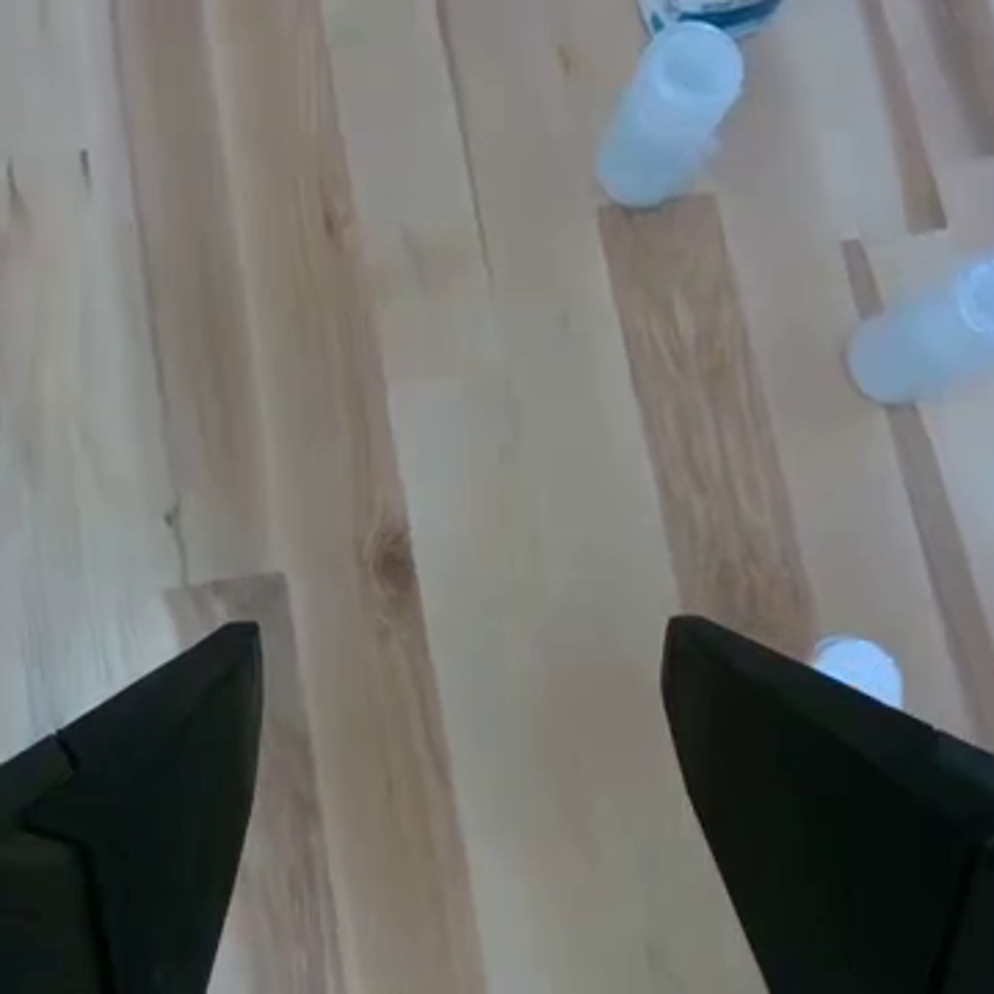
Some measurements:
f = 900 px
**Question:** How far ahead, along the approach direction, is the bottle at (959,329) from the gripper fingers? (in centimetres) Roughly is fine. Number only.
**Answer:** 18

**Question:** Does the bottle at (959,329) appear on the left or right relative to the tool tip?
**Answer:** right

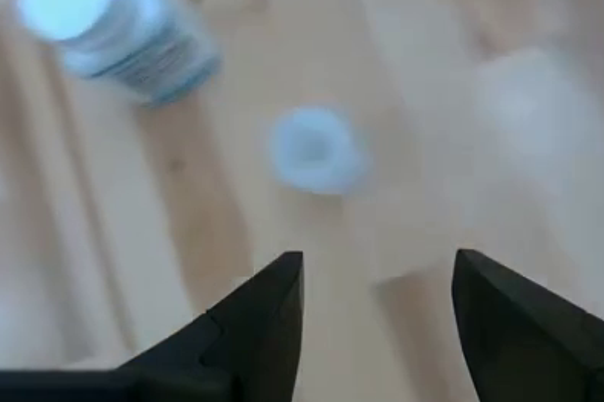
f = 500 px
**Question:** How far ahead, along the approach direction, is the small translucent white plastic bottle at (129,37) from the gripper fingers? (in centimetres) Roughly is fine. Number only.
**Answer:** 12

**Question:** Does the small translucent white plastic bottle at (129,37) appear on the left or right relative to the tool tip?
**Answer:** left

